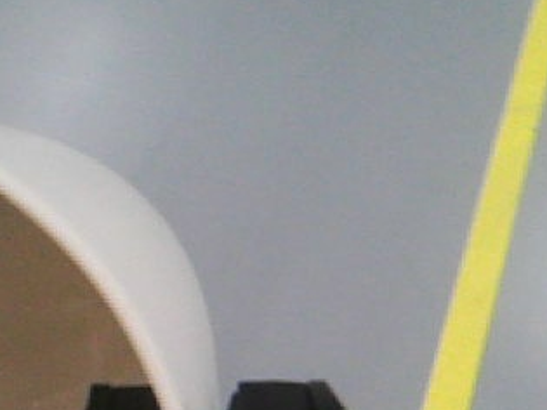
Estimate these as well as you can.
Of the surface at <136, 270> and the surface at <290, 341>, the one farther from the camera is the surface at <290, 341>.
Looking through the camera, the surface at <367, 318> is about 121.0 cm away.
The surface at <405, 251> lies at roughly 126.0 cm from the camera.
Between the surface at <148, 275> and the surface at <32, 379>, the object deeper in the scene is the surface at <32, 379>.
